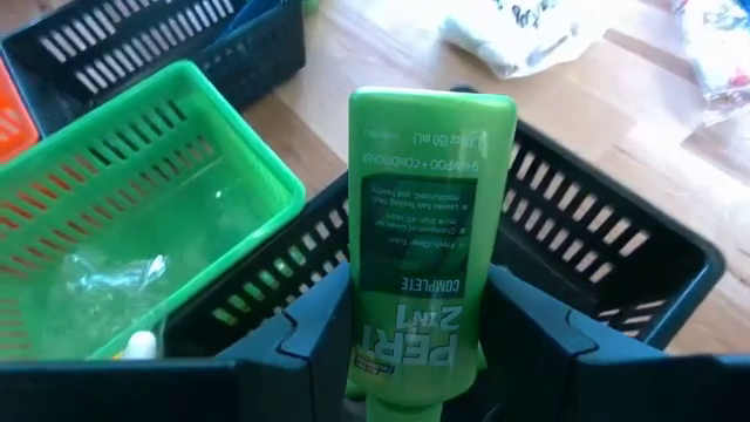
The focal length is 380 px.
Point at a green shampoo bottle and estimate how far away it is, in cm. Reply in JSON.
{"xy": [430, 136], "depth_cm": 7.8}
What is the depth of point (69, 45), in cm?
23.6
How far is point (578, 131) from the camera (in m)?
0.204
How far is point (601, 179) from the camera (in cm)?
13.0
